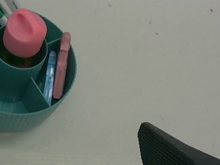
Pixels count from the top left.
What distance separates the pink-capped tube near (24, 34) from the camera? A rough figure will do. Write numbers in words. Twenty-eight centimetres
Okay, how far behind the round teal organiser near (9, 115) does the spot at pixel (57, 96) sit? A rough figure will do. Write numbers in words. Six centimetres
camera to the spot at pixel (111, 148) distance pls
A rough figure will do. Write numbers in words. Forty-three centimetres
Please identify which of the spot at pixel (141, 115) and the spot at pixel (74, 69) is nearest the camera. The spot at pixel (74, 69)
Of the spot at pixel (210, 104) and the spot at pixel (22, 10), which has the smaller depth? The spot at pixel (22, 10)
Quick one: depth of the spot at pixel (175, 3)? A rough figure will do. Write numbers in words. Sixty-six centimetres
